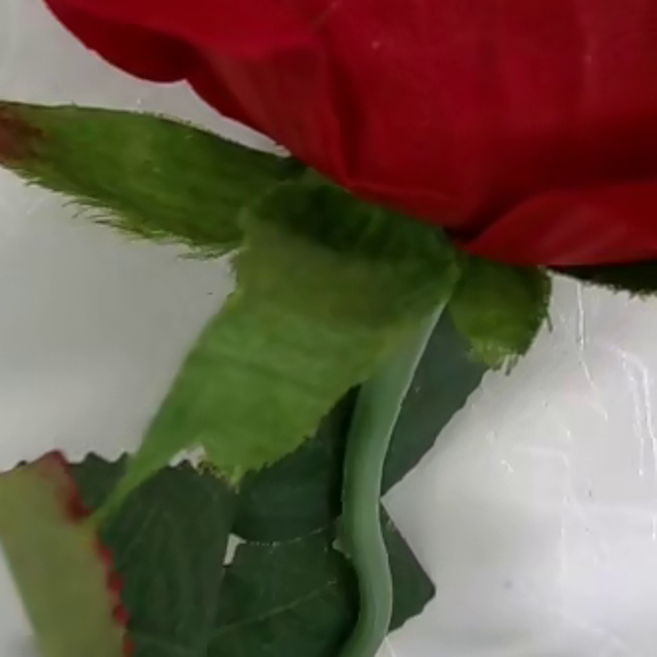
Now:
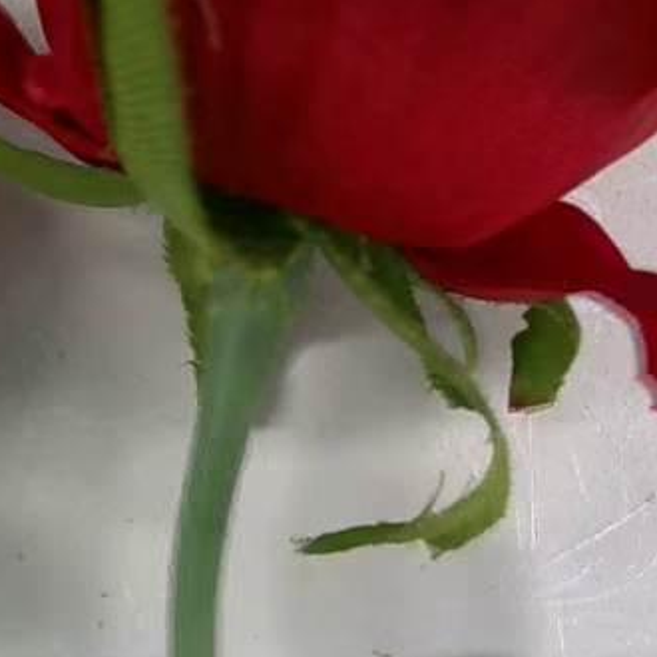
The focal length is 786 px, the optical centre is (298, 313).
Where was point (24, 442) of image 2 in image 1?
out of view
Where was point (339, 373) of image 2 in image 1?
out of view
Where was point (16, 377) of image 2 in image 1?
out of view
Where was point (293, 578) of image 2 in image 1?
out of view
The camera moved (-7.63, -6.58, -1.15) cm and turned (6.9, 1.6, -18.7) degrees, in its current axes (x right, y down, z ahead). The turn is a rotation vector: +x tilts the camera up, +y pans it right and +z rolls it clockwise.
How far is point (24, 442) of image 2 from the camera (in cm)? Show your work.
In image 1: out of view, so can't triangulate
Estimated depth: about 10.5 cm
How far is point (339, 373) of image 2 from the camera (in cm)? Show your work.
In image 1: out of view, so can't triangulate
Estimated depth: about 10.4 cm
